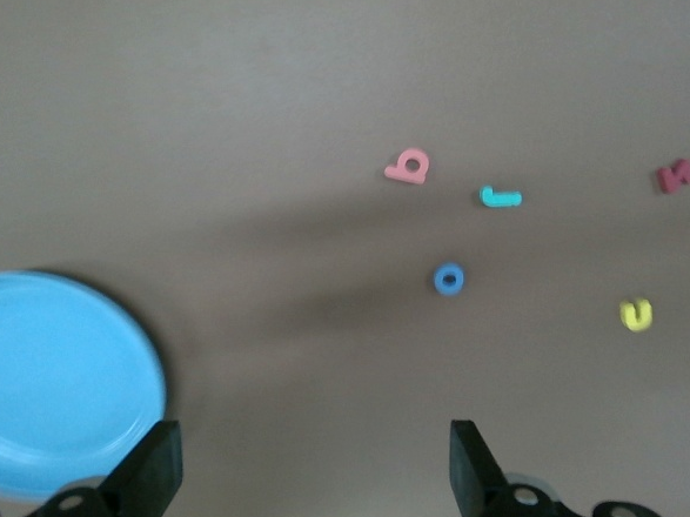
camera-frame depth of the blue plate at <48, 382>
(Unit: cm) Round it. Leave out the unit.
37
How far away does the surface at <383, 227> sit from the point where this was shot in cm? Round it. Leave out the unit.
36
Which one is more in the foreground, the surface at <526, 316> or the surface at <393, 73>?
surface at <393, 73>
